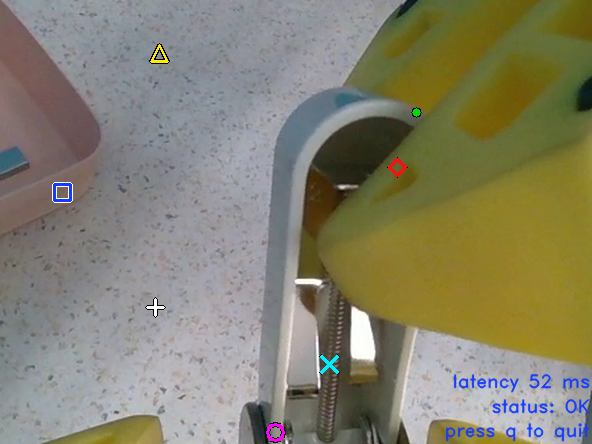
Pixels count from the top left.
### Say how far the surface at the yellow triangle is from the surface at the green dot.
roughly 33 cm

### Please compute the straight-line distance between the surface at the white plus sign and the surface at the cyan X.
roughly 21 cm

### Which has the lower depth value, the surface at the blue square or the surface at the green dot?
the surface at the green dot

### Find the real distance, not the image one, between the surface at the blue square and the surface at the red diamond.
roughly 24 cm

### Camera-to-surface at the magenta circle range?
roughly 8 cm

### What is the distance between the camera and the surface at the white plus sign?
roughly 27 cm

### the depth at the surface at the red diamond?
roughly 6 cm

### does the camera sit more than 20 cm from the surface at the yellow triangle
yep

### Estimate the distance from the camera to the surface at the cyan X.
roughly 8 cm

